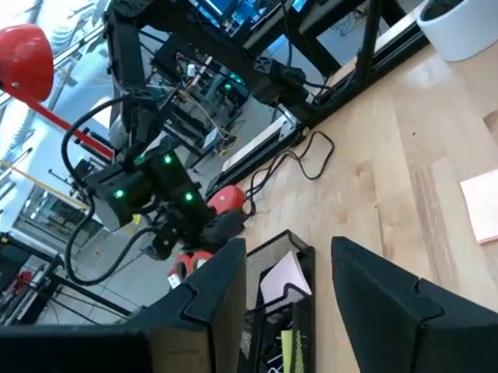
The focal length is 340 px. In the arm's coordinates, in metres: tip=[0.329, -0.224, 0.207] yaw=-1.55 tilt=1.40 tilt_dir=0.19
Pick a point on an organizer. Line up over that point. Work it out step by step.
Organizer: at (285, 314)
Going straight down, the gripper lands: below the image
Error right in the image ≈ -0.164 m
Error up in the image ≈ 0.166 m
Image right, in the arm's axes = (cos(yaw), sin(yaw)) = (cos(-1.55), sin(-1.55)) = (0.021, -1.000)
Image up, in the arm's axes = (-sin(yaw), cos(yaw)) = (1.000, 0.021)
Move = error right · image right + error up · image up = -0.164 · (0.021, -1.000) + 0.166 · (1.000, 0.021) = (0.163, 0.167) m
Target = tip + move = (0.329, -0.224) + (0.163, 0.167) = (0.492, -0.057) m
Length of the move = √(0.163² + 0.167²) = 0.233 m
Already lined up (within 0.02 m)? 0.233 ≥ 0.02, so no
